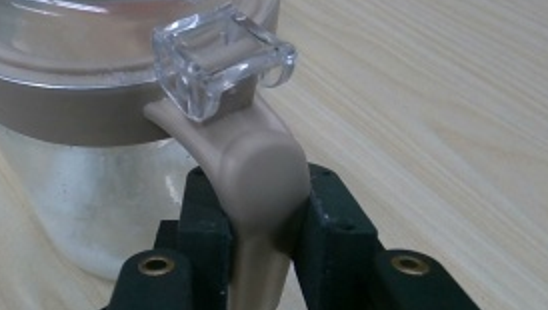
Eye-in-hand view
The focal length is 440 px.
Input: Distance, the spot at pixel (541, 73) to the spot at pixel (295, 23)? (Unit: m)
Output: ~0.134 m
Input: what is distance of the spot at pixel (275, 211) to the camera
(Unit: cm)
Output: Roughly 8.5 cm.
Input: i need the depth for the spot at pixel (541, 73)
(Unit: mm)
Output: 252 mm from the camera.
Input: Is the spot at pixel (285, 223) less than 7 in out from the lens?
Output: Yes.
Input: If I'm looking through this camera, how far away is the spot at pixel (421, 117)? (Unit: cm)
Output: 21.8 cm or so.
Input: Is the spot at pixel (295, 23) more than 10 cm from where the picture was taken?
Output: Yes.
